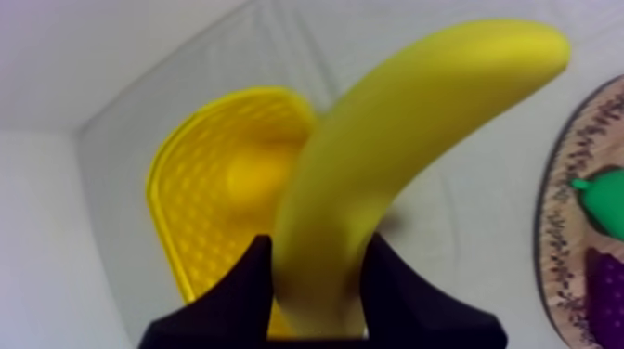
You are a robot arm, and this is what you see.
- the yellow basket @ 209,186 distance from viewpoint: 37.6 cm
- range offset the spot at pixel 33,71 behind the spot at pixel 602,284: 11.5 cm
- the spot at pixel 123,41 depth estimate: 40.2 cm
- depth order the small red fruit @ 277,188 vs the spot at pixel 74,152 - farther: No small red fruit visible
